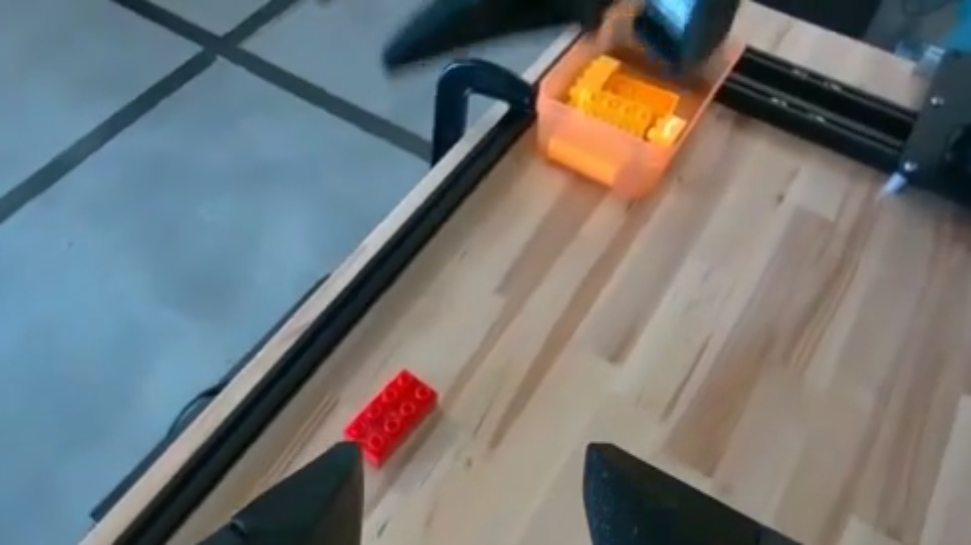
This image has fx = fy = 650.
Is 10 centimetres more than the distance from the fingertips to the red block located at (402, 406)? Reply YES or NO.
NO

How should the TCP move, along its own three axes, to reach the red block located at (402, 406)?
left 2.7 centimetres, down 11.9 centimetres, forward 30.1 centimetres

